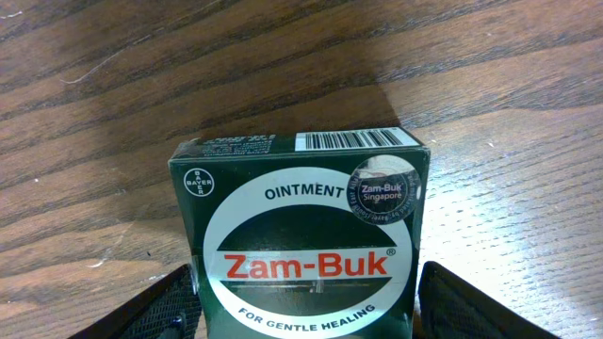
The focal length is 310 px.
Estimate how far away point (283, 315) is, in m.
0.087
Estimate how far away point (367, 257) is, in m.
0.081
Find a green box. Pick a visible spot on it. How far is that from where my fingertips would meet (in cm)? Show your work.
Where the fingertips would meet: pixel (300, 278), depth ≈ 9.5 cm
Green box: pixel (301, 217), depth ≈ 7.8 cm
Forward = object depth − fingertip depth = 7.8 − 9.5 = -1.7 cm
Right of the fingertips ≈ 0.1 cm
Down from the fingertips ≈ -2.2 cm
Total distance = √(forward² + right² + down²) = √((-1.7)² + 0.1² + (-2.2)²) = 2.8 cm
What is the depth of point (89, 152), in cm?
10.0
